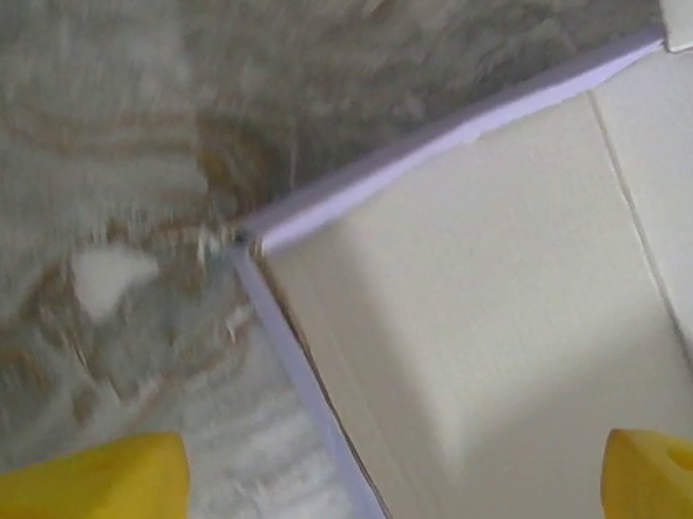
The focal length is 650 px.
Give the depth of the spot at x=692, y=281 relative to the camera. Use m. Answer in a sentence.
It's 0.229 meters away.
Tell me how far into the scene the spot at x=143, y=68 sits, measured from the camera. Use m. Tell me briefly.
0.180 meters.
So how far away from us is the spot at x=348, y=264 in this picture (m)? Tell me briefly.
Maybe 0.202 meters.
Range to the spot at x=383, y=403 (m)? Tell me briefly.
Estimated at 0.208 meters.
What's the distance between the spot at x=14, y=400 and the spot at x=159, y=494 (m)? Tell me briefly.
Straight line: 0.107 meters.
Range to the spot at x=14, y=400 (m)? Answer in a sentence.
It's roughly 0.174 meters from the lens.
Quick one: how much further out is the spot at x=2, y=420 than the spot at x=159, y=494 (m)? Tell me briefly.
0.087 meters farther.
